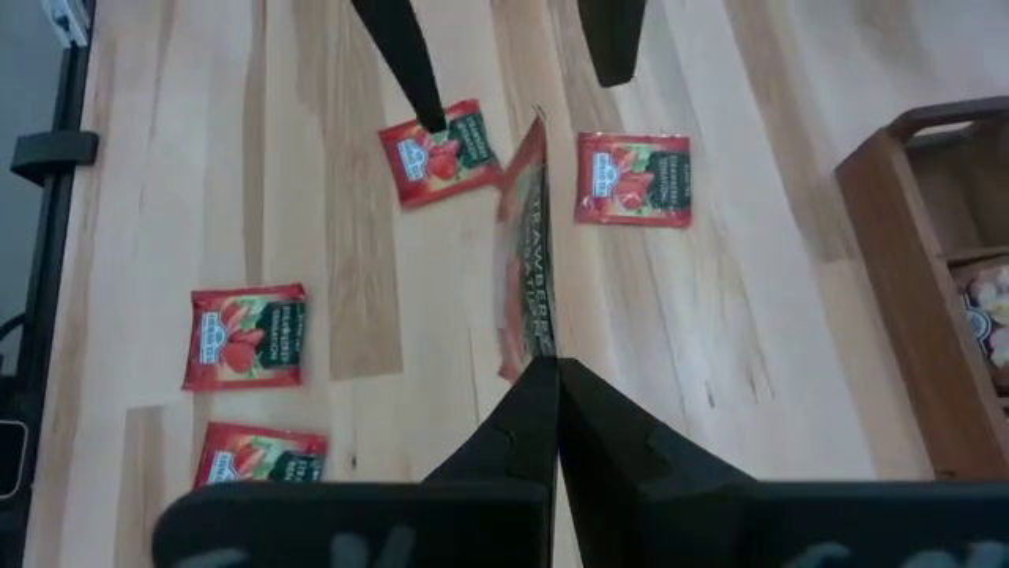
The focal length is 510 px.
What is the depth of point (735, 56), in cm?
37.1
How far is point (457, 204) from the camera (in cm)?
34.7
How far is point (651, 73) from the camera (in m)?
0.370
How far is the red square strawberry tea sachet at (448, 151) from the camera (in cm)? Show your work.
Physical span ≈ 6.8 cm
Edge pixels: (393, 170), (485, 139)
Apparent span = sqrt((485 - 393)^2 + (170 - 139)^2) = 97 px
Depth = focal length * physical span / apparent span = 510 * 6.8 / 97 = 35.8 cm
